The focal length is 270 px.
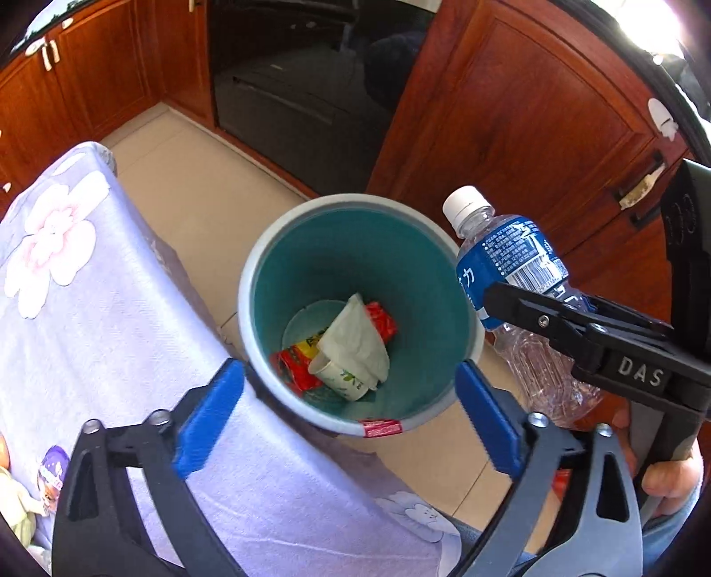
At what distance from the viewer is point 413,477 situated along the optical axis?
0.55 m

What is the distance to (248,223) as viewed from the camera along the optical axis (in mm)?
732

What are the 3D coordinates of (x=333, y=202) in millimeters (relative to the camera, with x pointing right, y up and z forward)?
(-15, 87, 266)

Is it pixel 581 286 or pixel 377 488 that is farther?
pixel 581 286

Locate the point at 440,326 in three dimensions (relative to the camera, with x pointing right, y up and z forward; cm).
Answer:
(11.2, -4.6, 31.6)

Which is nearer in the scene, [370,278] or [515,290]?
[515,290]

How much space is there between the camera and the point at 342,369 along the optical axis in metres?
0.35

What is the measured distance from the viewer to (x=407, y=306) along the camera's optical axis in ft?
1.27

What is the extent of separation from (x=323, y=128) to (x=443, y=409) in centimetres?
54.2

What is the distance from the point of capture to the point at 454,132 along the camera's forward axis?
33.9 cm

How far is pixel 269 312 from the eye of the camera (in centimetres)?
31.2

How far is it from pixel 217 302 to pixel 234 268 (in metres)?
0.10

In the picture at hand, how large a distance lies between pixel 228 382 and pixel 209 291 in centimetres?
63.0

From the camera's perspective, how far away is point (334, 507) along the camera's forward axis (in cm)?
12.0

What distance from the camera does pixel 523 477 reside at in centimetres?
4.4

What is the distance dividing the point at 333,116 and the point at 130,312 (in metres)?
0.49

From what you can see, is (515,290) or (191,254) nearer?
(515,290)
